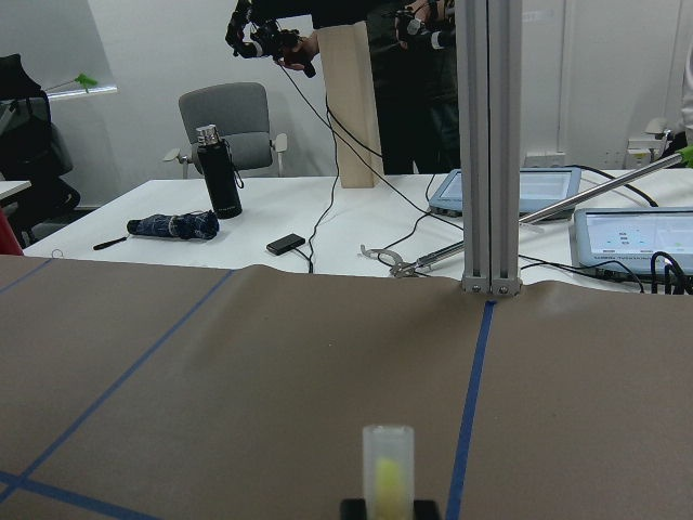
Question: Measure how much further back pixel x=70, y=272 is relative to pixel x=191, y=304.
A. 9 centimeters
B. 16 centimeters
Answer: B

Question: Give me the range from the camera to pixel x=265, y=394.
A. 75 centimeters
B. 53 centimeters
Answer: B

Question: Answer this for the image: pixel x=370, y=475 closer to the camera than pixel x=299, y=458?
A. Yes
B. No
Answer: A

